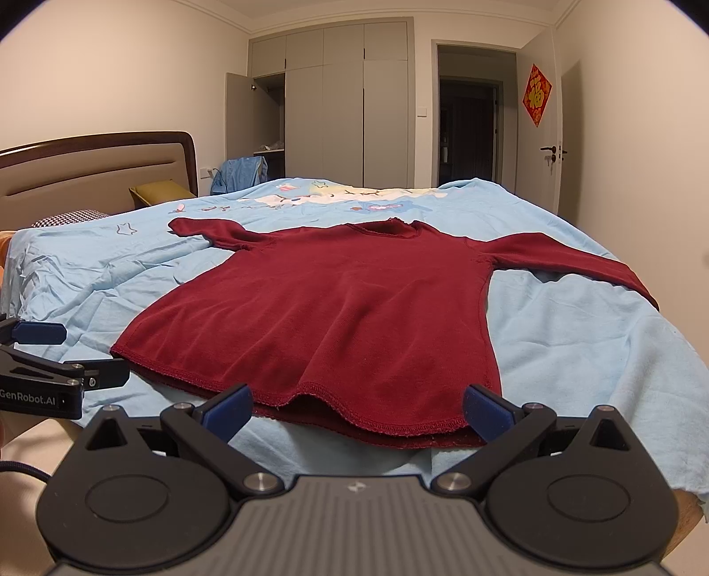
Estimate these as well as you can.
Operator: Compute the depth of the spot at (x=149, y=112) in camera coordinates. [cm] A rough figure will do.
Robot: I'd say 183 cm.
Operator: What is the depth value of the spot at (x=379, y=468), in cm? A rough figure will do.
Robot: The depth is 23 cm.
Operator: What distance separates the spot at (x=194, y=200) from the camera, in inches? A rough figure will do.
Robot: Its depth is about 52 in.
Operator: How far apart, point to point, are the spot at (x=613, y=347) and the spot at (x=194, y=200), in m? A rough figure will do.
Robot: 1.57 m
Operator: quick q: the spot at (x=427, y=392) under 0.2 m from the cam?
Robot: No.
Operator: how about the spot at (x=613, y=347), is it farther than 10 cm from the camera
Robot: Yes.
